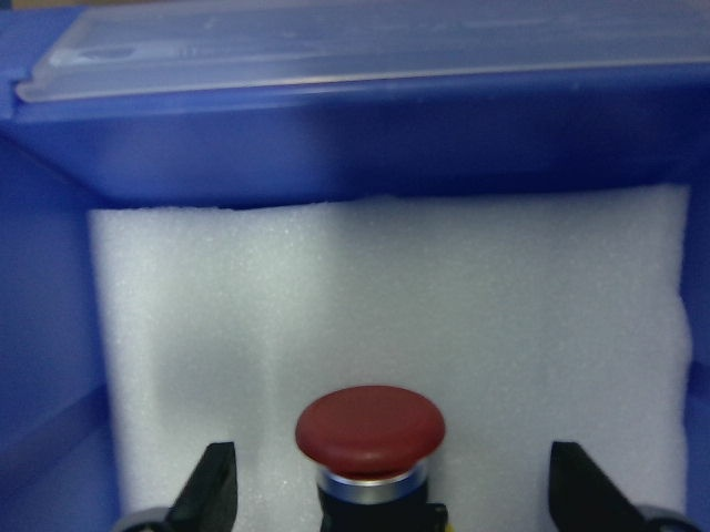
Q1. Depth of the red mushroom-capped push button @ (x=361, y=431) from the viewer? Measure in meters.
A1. 0.125 meters.

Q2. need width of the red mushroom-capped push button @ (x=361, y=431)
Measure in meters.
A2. 0.037 meters.

